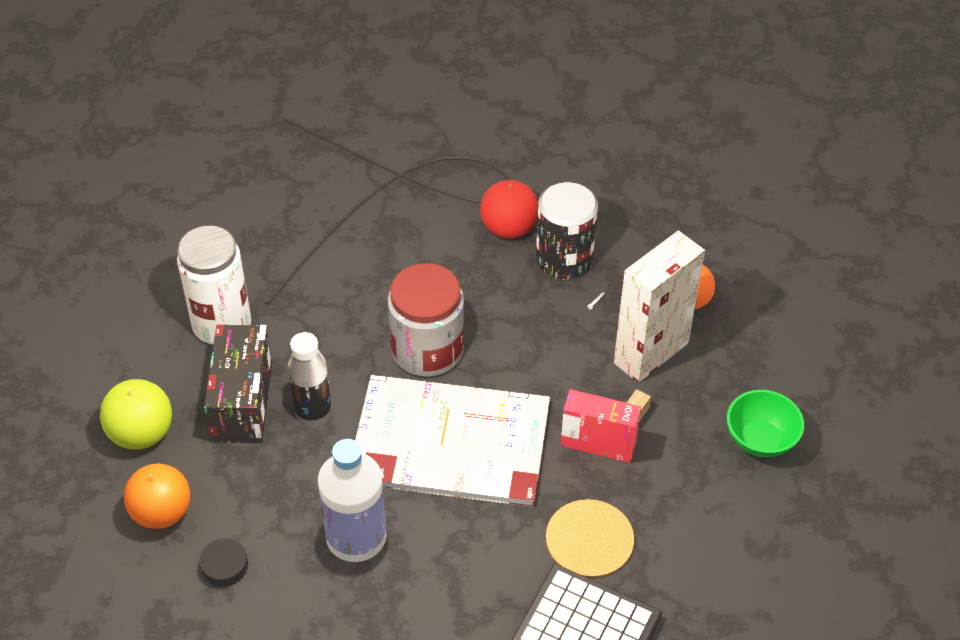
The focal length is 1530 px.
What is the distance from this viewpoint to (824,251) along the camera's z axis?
1995 mm

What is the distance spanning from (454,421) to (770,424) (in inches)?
14.76

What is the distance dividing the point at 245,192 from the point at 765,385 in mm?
734

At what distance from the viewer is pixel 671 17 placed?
2286 mm

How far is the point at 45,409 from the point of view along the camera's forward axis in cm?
183.0

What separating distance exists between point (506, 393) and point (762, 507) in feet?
1.076

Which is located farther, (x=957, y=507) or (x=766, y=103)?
(x=766, y=103)

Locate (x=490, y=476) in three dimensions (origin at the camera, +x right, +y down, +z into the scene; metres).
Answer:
(0.012, 0.180, 1.759)

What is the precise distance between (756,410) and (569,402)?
0.237m

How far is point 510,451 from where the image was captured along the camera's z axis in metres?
1.781

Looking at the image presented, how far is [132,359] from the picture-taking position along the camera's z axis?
6.162 ft

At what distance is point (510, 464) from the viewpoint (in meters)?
1.769

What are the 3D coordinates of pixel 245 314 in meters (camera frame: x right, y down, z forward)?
(-0.287, -0.007, 1.877)

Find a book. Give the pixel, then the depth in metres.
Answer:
(454, 439), 1.791 metres

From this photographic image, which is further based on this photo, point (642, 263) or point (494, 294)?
point (494, 294)

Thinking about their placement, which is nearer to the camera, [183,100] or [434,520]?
[434,520]

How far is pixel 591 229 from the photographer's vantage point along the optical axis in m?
1.903

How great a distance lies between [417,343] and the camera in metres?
1.808
